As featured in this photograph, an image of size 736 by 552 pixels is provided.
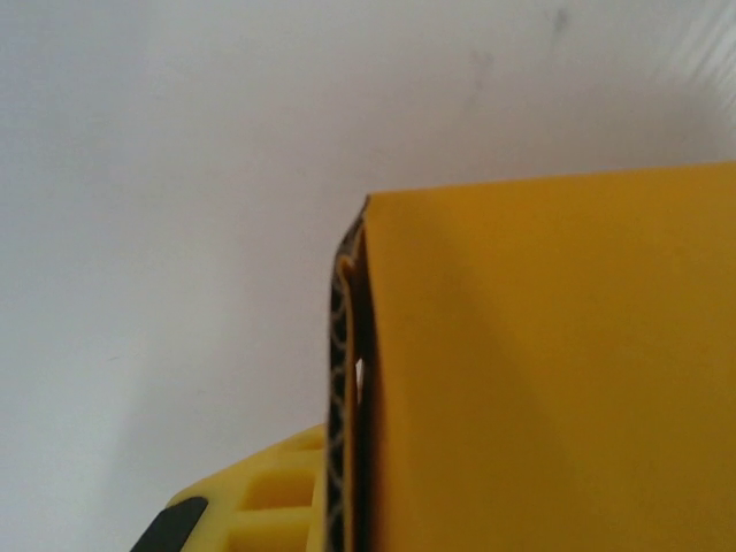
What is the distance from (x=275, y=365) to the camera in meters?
0.18

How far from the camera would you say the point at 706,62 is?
12.4 centimetres

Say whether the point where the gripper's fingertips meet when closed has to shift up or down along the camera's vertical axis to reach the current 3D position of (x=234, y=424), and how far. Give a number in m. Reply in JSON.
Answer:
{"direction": "down", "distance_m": 0.029}

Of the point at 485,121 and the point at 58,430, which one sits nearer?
the point at 485,121

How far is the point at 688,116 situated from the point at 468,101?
0.06 m

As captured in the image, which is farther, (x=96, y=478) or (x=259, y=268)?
(x=96, y=478)

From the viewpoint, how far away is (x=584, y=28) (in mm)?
124

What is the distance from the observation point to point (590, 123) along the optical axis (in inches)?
5.24

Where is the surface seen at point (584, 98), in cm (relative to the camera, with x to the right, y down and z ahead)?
(6.4, -5.2, 13.1)

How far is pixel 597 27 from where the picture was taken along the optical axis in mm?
123

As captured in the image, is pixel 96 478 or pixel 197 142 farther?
pixel 96 478

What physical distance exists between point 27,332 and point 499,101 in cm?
20.1

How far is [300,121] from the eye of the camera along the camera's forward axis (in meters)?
0.14

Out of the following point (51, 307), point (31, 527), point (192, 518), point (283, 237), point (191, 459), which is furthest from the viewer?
point (31, 527)

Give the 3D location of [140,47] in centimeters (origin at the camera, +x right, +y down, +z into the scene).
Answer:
(-6.8, -7.0, 13.7)

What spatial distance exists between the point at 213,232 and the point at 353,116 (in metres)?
0.06

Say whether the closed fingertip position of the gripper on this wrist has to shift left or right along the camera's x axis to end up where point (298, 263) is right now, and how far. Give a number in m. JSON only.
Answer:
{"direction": "left", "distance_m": 0.025}

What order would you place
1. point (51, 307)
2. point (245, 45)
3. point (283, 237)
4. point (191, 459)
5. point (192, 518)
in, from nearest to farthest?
point (192, 518) → point (245, 45) → point (283, 237) → point (51, 307) → point (191, 459)

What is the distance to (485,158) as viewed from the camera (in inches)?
5.50

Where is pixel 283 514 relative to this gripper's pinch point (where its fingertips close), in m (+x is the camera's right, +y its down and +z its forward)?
(-0.013, -0.003, -0.034)

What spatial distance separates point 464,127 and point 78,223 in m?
0.14

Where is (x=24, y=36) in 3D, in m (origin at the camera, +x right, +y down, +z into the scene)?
(-0.105, -0.074, 0.138)

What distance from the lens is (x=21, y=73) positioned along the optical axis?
143mm

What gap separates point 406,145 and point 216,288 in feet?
0.28

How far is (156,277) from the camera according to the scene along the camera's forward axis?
0.550ft

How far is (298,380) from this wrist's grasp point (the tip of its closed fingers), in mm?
91

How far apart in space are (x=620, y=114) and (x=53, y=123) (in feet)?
0.59
